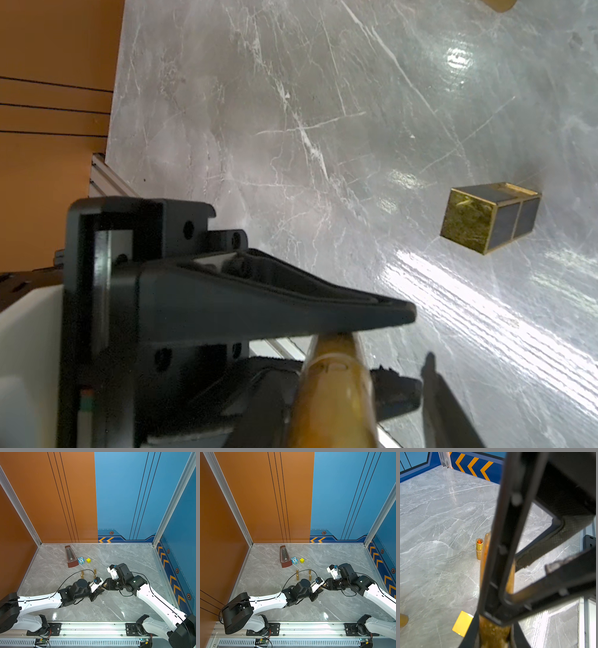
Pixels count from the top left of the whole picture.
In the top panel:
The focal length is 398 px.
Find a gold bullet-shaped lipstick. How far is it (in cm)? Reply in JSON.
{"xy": [332, 435], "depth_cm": 7.7}
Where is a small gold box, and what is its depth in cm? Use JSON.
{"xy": [488, 218], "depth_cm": 17.4}
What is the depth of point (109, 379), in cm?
11.4
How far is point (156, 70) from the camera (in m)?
0.533
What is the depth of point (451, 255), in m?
0.265
